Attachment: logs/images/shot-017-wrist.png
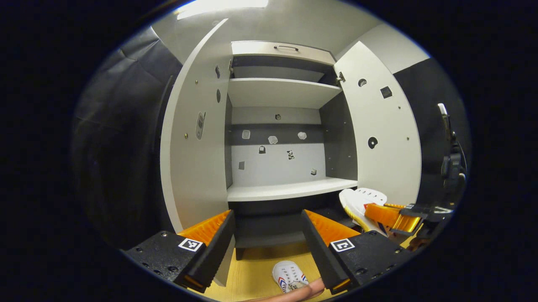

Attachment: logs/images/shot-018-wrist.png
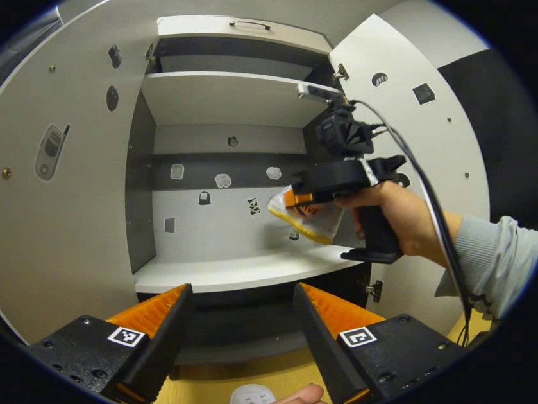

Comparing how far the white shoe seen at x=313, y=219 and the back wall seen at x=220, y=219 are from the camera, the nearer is the white shoe.
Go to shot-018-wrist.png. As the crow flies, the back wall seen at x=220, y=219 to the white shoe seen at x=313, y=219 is 13 inches.
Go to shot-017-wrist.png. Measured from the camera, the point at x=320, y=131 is 27 inches away.
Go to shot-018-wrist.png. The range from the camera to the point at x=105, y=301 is 6 inches.
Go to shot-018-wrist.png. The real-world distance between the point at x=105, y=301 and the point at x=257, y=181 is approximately 20 inches.
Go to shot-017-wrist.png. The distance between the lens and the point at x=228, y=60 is 14 inches.
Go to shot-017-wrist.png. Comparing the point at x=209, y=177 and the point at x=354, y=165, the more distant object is the point at x=354, y=165.
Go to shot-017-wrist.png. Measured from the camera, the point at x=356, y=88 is 14 inches away.
